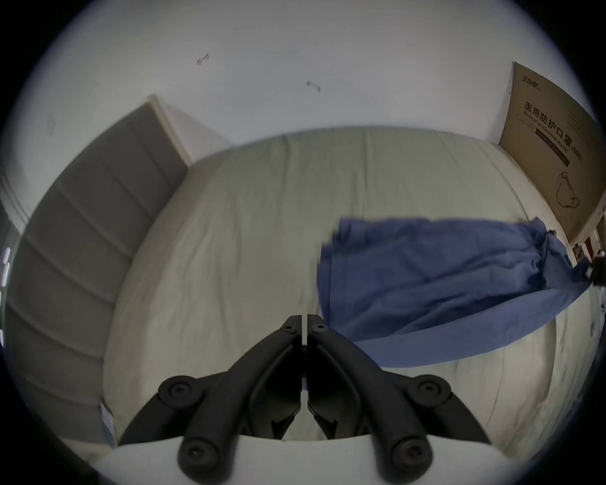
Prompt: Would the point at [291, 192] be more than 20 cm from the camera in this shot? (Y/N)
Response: Y.

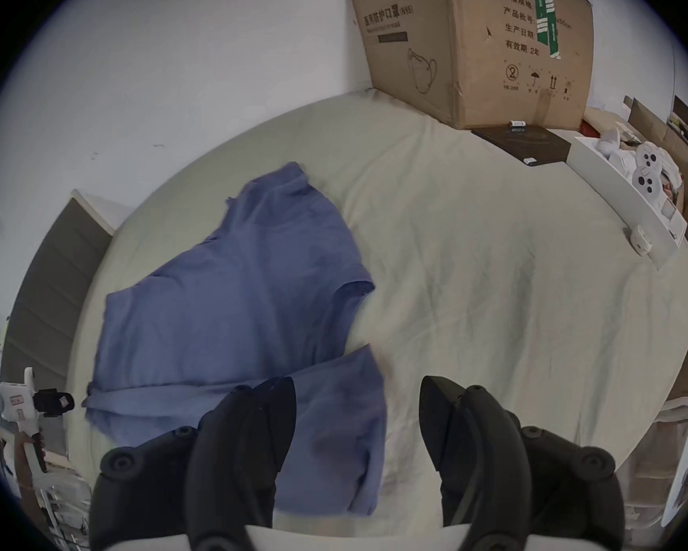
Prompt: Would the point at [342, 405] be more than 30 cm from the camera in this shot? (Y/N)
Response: N.

